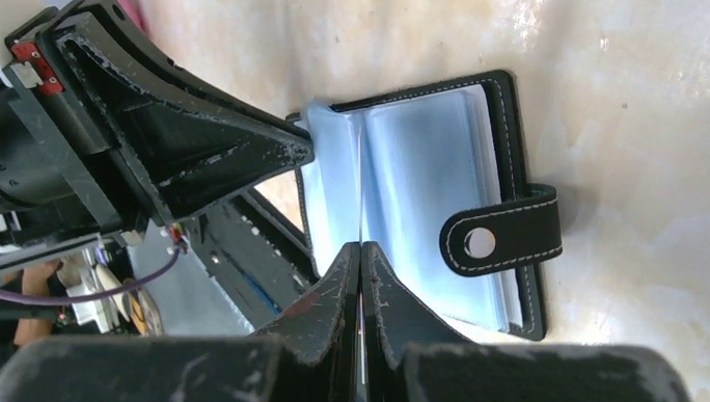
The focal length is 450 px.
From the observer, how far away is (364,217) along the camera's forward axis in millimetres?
229

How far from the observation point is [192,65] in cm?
37.2

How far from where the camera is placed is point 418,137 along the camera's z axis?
183mm

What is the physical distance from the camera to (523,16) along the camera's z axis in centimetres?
14.2

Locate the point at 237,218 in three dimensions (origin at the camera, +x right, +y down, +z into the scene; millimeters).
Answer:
(-101, 15, 393)

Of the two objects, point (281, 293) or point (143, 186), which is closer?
point (143, 186)

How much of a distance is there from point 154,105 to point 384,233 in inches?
4.73

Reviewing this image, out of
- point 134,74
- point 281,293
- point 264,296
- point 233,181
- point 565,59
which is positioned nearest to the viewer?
point 565,59

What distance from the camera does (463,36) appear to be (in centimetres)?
16.2

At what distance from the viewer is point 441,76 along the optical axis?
0.575 feet

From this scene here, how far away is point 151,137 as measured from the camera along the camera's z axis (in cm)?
21.1

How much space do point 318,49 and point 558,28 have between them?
131mm

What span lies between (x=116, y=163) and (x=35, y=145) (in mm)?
31

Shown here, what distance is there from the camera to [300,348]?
0.067m

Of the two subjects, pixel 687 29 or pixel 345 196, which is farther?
pixel 345 196

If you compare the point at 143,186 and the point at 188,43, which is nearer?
the point at 143,186

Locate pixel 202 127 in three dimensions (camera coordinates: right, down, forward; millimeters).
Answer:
(-72, -35, 215)

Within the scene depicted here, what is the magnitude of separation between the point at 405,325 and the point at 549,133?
9.8cm

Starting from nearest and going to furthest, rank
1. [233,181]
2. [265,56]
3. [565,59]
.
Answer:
1. [565,59]
2. [233,181]
3. [265,56]

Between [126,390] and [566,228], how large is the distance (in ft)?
0.491

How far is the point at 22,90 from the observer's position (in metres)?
0.168

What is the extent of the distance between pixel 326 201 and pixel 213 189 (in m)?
0.060

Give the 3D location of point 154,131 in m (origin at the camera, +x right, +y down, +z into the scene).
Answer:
(-0.092, -0.032, 0.209)
